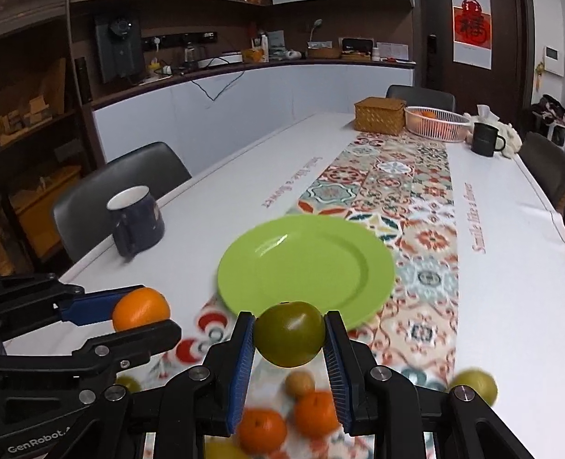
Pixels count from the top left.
Q1. Give me the range from the camera to the spot at pixel (337, 157).
A1. 712 millimetres

Q2. Is the spot at pixel (400, 77) less than 2700 millimetres from the camera? Answer yes or no.
A2. Yes

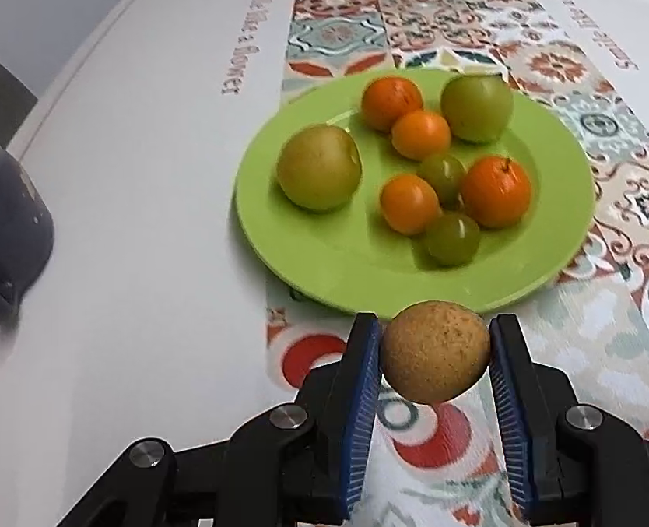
Q3. Give me the range from the camera to the spot at pixel (429, 246).
A3. 241 millimetres

Q4. Is the spot at pixel (375, 256) less than 120 millimetres from the camera? Answer yes or no.
A4. No

